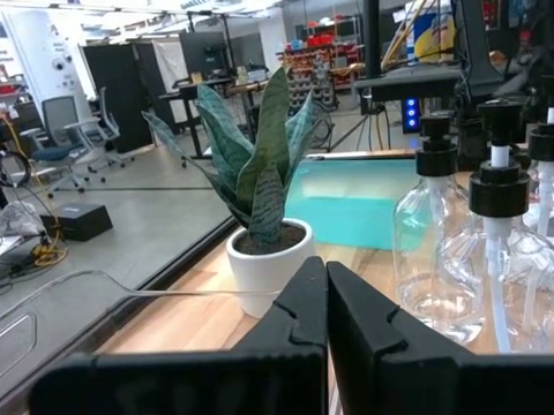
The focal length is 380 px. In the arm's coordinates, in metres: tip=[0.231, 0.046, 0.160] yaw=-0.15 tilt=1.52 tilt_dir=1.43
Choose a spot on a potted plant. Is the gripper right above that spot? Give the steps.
Potted plant: at (257, 183)
Going straight down, the gripper lands: below the picture
Offset right in the picture ≈ -0.058 m
Offset up in the picture ≈ 0.255 m
Picture right, in the arm's axes = (cos(yaw), sin(yaw)) = (cos(-0.15), sin(-0.15)) = (0.989, -0.149)
Picture up, in the arm's axes = (-sin(yaw), cos(yaw)) = (0.149, 0.989)
Move = offset right × picture right + offset up × picture up = -0.058 × (0.989, -0.149) + 0.255 × (0.149, 0.989) = (-0.019, 0.261) m
Goal = tip + move = (0.231, 0.046) + (-0.019, 0.261) = (0.212, 0.307) m
Length of the move = √((-0.019)² + 0.261²) = 0.262 m
Lined up (within 0.02 m)? 0.262 ≥ 0.02, so no
